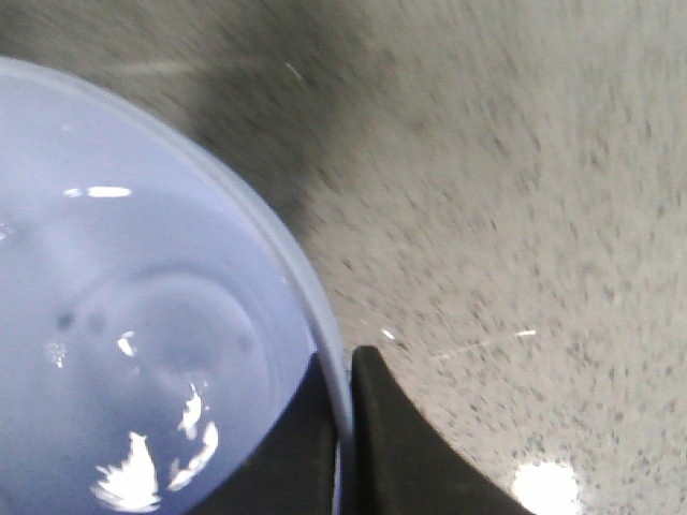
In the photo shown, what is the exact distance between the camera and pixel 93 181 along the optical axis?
134mm

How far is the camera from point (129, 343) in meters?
0.15

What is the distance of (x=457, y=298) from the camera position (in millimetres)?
205

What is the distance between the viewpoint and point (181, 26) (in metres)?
0.21

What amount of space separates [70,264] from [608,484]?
0.20 meters

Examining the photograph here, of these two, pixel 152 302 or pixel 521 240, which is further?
pixel 521 240

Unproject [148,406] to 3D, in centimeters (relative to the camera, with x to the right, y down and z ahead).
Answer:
(-5.7, 4.6, 15.1)

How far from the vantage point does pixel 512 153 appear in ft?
0.66

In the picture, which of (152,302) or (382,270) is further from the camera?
(382,270)

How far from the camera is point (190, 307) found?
0.15 m

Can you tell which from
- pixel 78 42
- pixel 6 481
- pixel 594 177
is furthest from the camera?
pixel 78 42

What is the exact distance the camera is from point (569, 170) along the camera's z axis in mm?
198

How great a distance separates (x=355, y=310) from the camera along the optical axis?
0.21m

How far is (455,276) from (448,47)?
0.09 m

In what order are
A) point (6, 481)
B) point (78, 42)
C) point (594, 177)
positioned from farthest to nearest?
point (78, 42) > point (594, 177) > point (6, 481)

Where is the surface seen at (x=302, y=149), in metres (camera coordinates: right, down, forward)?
(-0.018, -0.039, 0.210)

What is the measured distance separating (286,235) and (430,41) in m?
0.09

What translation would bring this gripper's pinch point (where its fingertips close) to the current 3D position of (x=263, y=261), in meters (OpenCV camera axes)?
(-0.023, -0.028, 0.025)

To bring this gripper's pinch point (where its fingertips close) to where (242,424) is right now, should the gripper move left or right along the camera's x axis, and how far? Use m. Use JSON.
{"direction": "left", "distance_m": 0.031}

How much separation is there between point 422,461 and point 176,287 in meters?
0.10

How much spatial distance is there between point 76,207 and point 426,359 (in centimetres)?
13.5

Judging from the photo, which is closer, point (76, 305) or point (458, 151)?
point (76, 305)

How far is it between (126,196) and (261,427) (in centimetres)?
7.2

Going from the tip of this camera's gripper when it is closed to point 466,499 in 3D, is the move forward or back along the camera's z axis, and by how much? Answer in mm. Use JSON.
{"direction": "back", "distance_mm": 55}

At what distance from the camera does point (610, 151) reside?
196 mm

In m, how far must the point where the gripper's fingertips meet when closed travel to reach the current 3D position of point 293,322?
0.03

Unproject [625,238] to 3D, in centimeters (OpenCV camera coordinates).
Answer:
(10.3, -0.3, 19.6)
